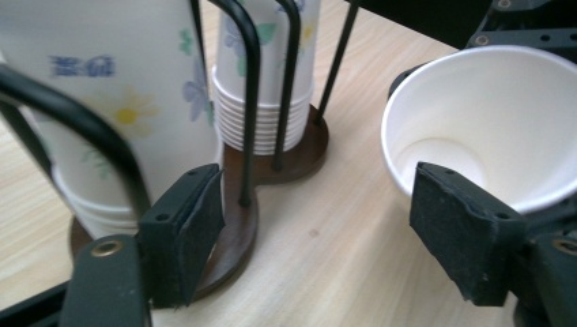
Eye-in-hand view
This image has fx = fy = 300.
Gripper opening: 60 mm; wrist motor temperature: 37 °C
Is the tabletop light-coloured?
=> yes, it is
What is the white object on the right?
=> an empty cup
Based on this photo, what's the distance between the held cup at [486, 119] and the surface at [476, 55]? Answer in a sentence.
=> The Euclidean distance from the held cup at [486, 119] to the surface at [476, 55] measures 31 mm.
From where the camera sits, does the surface at [120, 254] lie nearer than the held cup at [486, 119]? Reply YES or NO.
=> YES
Along the viewing direction, how far away is the surface at [430, 66]? Answer in a sentence.
=> As far as I can tell, the surface at [430, 66] is 125 mm from the camera.
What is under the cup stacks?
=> a dark brown base
Find the depth of the surface at [462, 282]. Answer in a sentence.
=> The surface at [462, 282] lies at roughly 74 mm from the camera.
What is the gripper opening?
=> 60 mm
